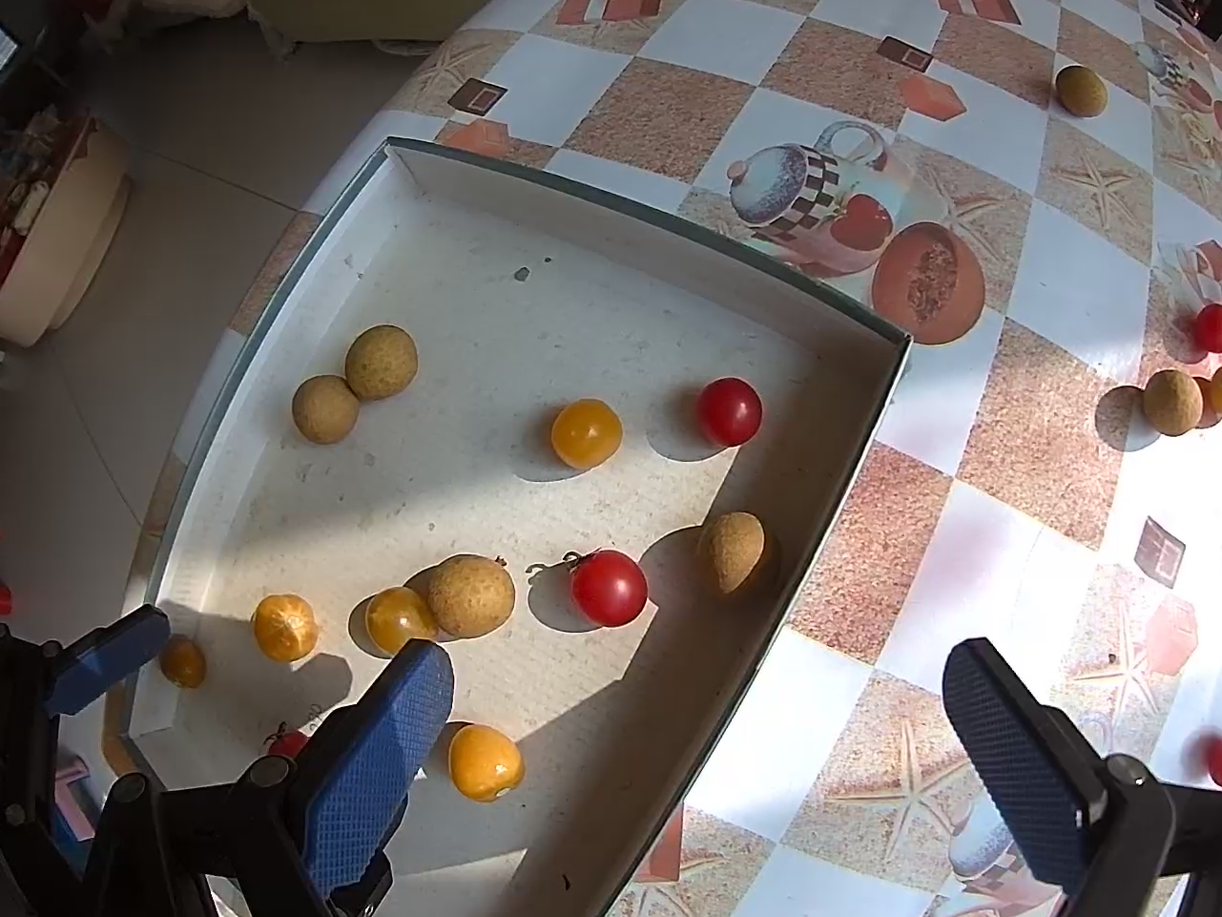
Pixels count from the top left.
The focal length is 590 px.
In the frame, is the red tomato at column 607, row 582 to the right or to the left of the tan round fruit at column 379, row 362? Answer: right
Tell me if the white tray at column 532, row 289 is up or down from the small tan fruit at column 469, row 586 in this photo. Answer: up
Hey, how would you shift the red tomato at column 607, row 582 so it ends up where the white tray at column 532, row 289 is? Use the camera's left/right, up/down and forward/back. Answer in millimetres. No need to be exact. Count right and up and forward as positive. Answer: [-34, 96, 38]
Can you confirm whether the red tomato at column 607, row 582 is wider than 40 millimetres? (Y/N) Answer: N
